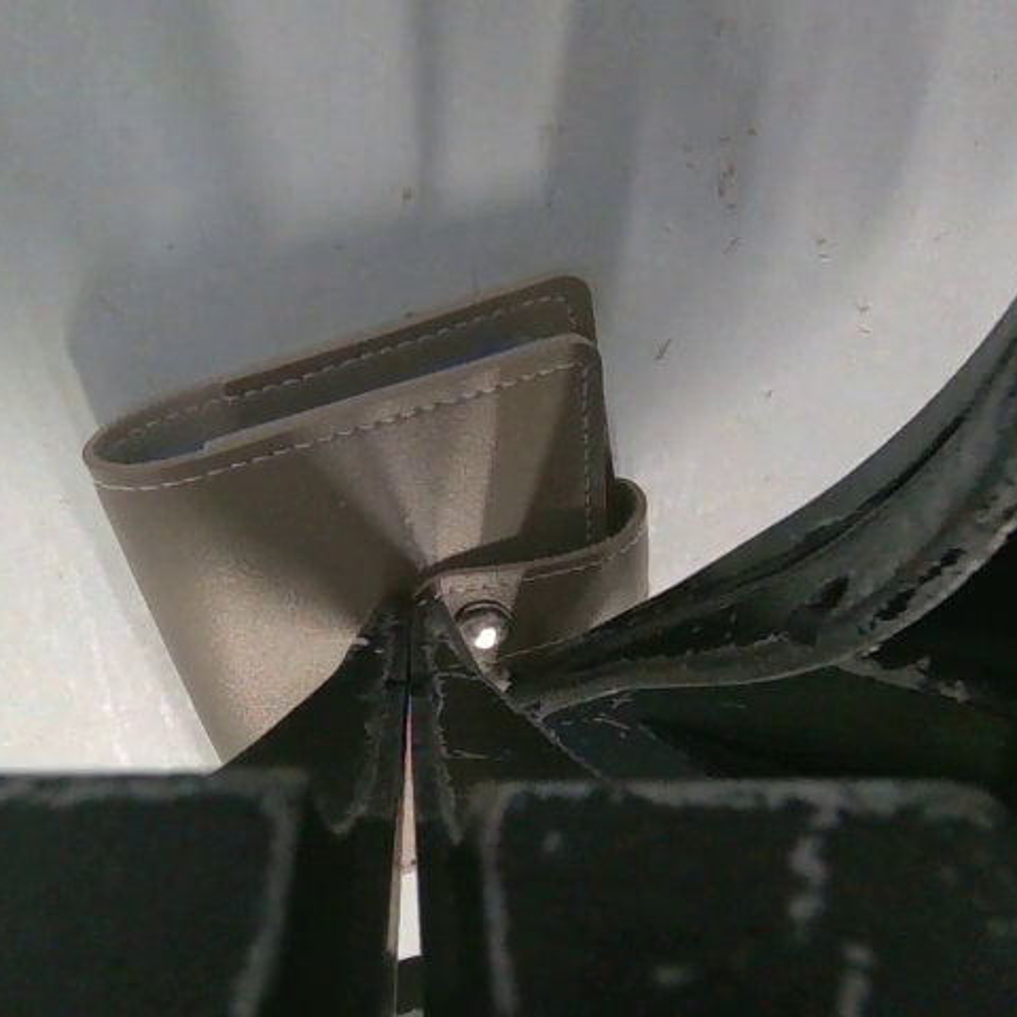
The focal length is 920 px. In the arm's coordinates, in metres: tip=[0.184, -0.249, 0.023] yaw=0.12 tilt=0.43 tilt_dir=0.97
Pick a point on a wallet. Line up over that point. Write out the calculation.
Wallet: at (361, 475)
Spot straight below the gripper: (385, 571)
Offset right in the picture ≈ -0.008 m
Offset up in the picture ≈ 0.029 m
Picture right, in the arm's axes = (cos(yaw), sin(yaw)) = (cos(0.12), sin(0.12)) = (0.993, 0.120)
Picture up, in the arm's axes = (-sin(yaw), cos(yaw)) = (-0.120, 0.993)
Move = offset right · picture right + offset up · picture up = -0.008 · (0.993, 0.120) + 0.029 · (-0.120, 0.993) = (-0.011, 0.028) m
Target = tip + move = (0.184, -0.249) + (-0.011, 0.028) = (0.173, -0.221) m
Length of the move = √((-0.011)² + 0.028²) = 0.030 m
Lined up before the move (within 0.02 m)? 0.030 ≥ 0.02, so no
